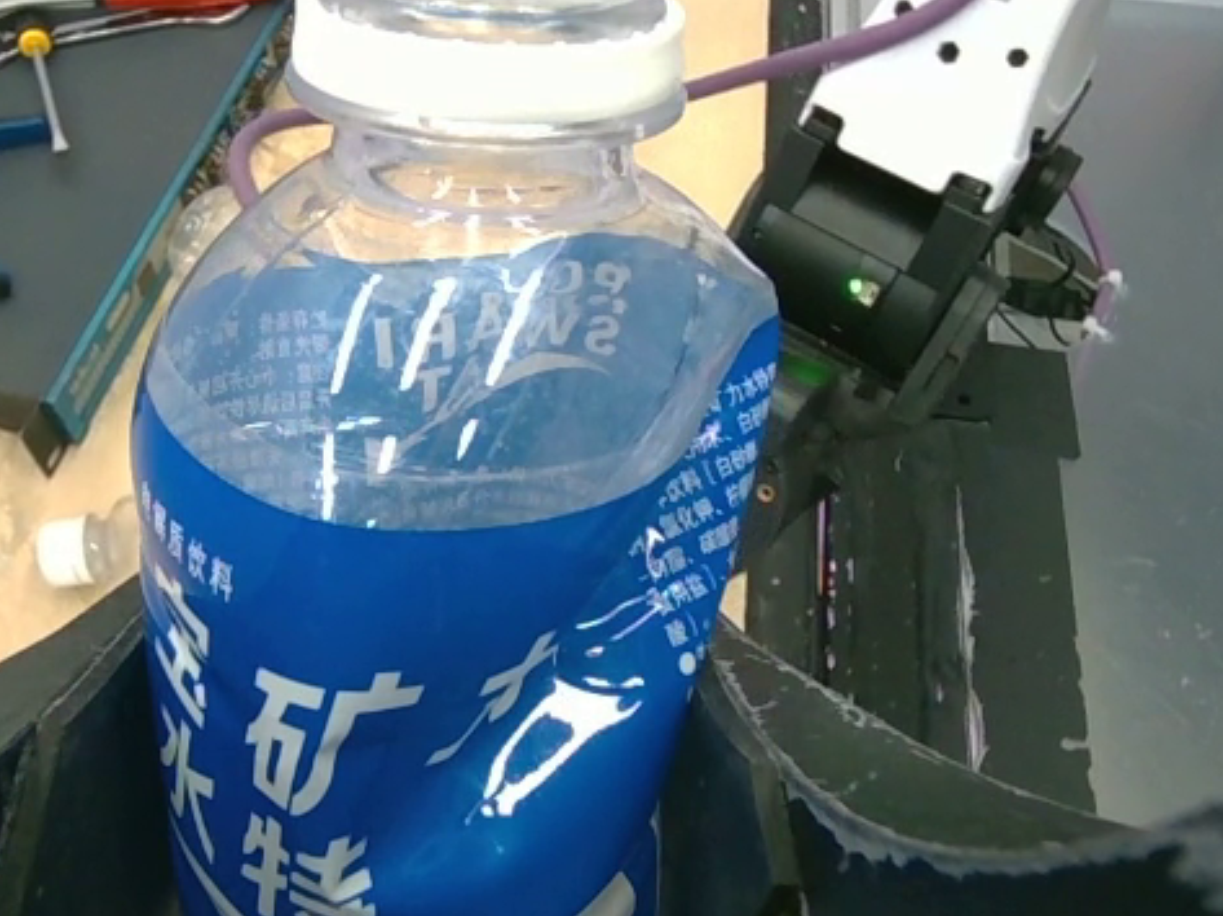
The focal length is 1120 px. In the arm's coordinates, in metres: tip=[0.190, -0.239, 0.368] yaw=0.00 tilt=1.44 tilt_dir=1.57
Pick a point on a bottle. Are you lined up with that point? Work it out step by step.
Bottle: at (456, 376)
Spot straight below the gripper: (427, 572)
Gap right in the picture ≈ 0.007 m
Gap up in the picture ≈ -0.017 m (measured parallel to the ground, though from here the point appears above the landing spot)
Picture right, in the arm's axes = (cos(yaw), sin(yaw)) = (cos(0.00), sin(0.00)) = (1.000, 0.000)
Picture up, in the arm's axes = (-sin(yaw), cos(yaw)) = (0.000, 1.000)
Move = gap right * picture right + gap up * picture up = 0.007 * (1.000, 0.000) + (-0.017) * (0.000, 1.000) = (0.007, -0.017) m
Target = tip + move = (0.190, -0.239) + (0.007, -0.017) = (0.197, -0.256) m
Distance to move = sqrt(0.007^2 + (-0.017)^2) = 0.018 m
Lined up (within 0.02 m)? 0.018 < 0.02, so yes
